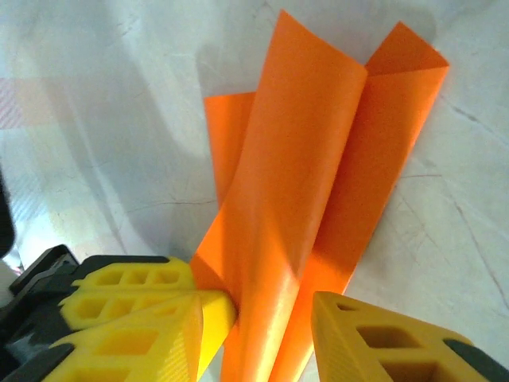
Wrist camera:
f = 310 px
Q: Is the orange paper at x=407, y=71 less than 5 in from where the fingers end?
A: yes
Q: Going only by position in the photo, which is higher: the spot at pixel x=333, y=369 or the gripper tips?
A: the gripper tips
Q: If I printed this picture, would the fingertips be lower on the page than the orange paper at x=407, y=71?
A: yes
